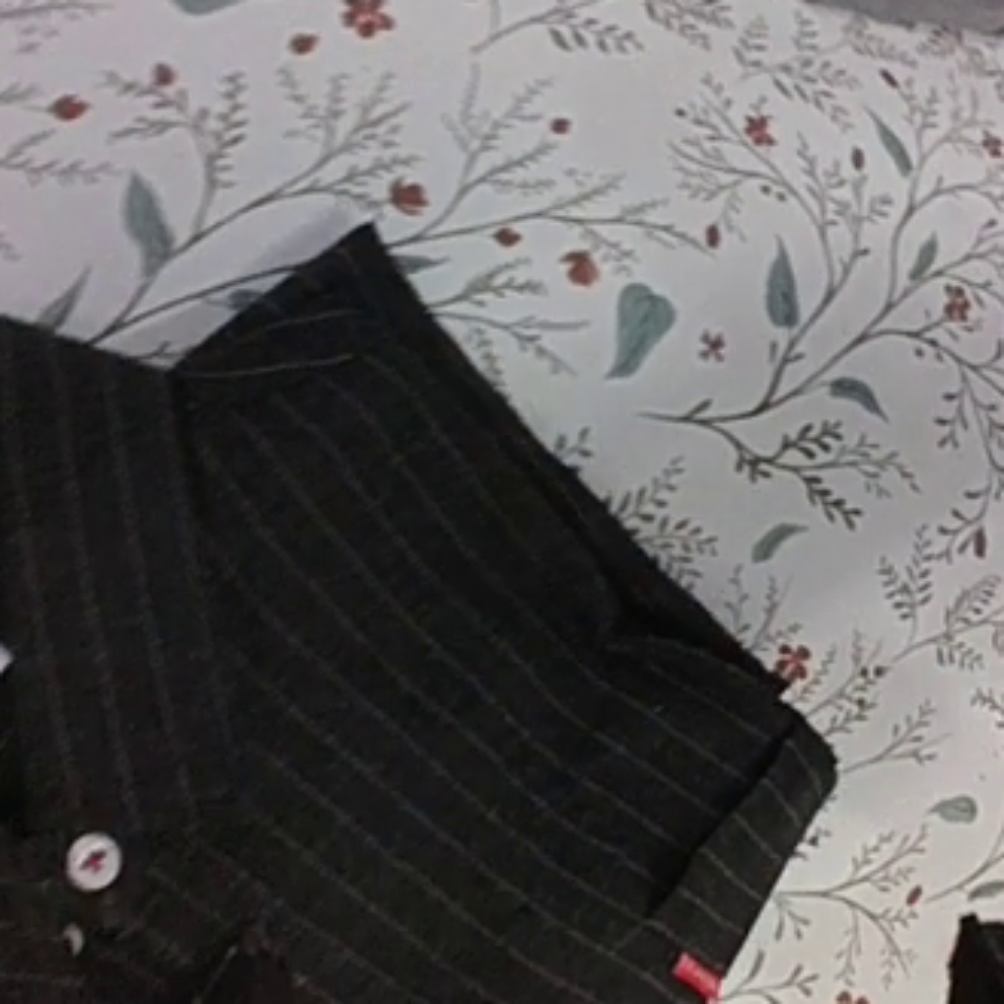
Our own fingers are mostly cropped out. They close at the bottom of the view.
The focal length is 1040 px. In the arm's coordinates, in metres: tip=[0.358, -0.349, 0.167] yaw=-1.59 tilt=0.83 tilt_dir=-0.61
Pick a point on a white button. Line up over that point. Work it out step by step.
White button: at (95, 856)
Spot straight below the gripper: (295, 811)
Gap right in the picture ~ -0.044 m
Gap up in the picture ~ -0.010 m
Picture right, in the arm's axes = (cos(yaw), sin(yaw)) = (cos(-1.59), sin(-1.59)) = (-0.019, -1.000)
Picture up, in the arm's axes = (-sin(yaw), cos(yaw)) = (1.000, -0.019)
Move = gap right * picture right + gap up * picture up = -0.044 * (-0.019, -1.000) + (-0.010) * (1.000, -0.019) = (-0.009, 0.044) m
Goal = tip + move = (0.358, -0.349) + (-0.009, 0.044) = (0.349, -0.305) m
Length of the move = sqrt((-0.009)**2 + 0.044**2) = 0.045 m
Already lined up (within 0.02 m)? 0.045 >= 0.02, so no
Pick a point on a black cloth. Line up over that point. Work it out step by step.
Black cloth: at (406, 740)
Spot straight below the gripper: (295, 811)
Gap right in the picture ~ 0.027 m
Gap up in the picture ~ 0.016 m
Picture right, in the arm's axes = (cos(yaw), sin(yaw)) = (cos(-1.59), sin(-1.59)) = (-0.019, -1.000)
Picture up, in the arm's axes = (-sin(yaw), cos(yaw)) = (1.000, -0.019)
Move = gap right * picture right + gap up * picture up = 0.027 * (-0.019, -1.000) + 0.016 * (1.000, -0.019) = (0.015, -0.027) m
Goal = tip + move = (0.358, -0.349) + (0.015, -0.027) = (0.373, -0.376) m
Length of the move = sqrt(0.015**2 + (-0.027)**2) = 0.031 m
Already lined up (within 0.02 m)? 0.031 >= 0.02, so no
